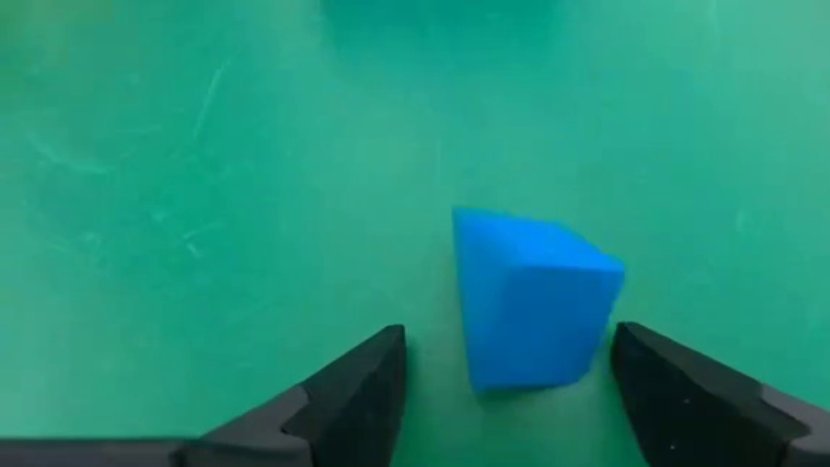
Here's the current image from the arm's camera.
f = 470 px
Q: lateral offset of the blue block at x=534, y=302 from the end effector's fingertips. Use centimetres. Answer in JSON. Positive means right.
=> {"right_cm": 0.4}
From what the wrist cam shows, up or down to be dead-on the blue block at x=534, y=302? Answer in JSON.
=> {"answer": "up"}
